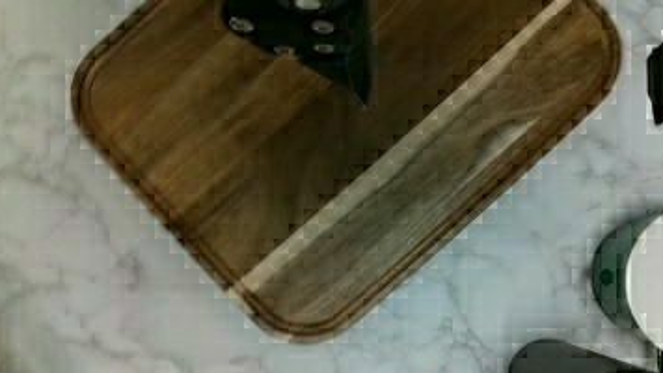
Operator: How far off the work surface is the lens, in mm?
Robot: It's 489mm up.
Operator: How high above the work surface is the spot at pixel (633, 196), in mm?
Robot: Its height is 0mm.
